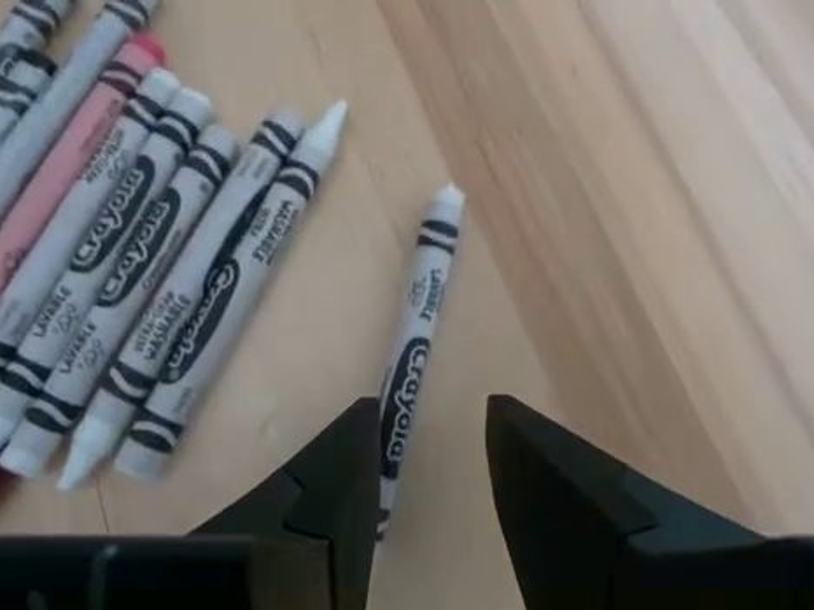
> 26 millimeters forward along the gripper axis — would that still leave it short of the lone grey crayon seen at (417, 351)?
Nope
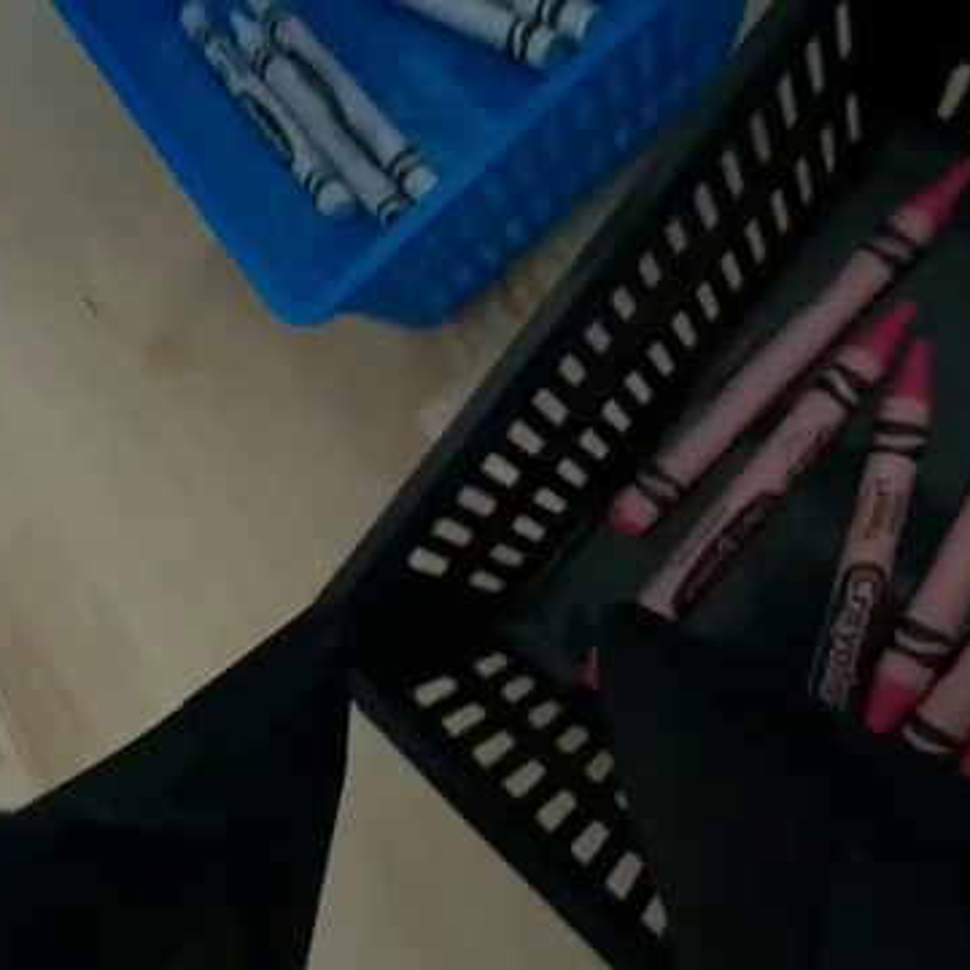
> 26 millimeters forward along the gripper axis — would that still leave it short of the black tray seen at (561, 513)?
Yep
